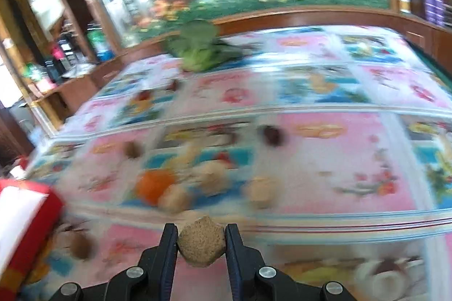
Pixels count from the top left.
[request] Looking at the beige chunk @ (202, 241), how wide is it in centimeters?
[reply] 2.4 centimeters
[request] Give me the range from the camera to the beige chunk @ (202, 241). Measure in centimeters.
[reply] 10.5 centimeters
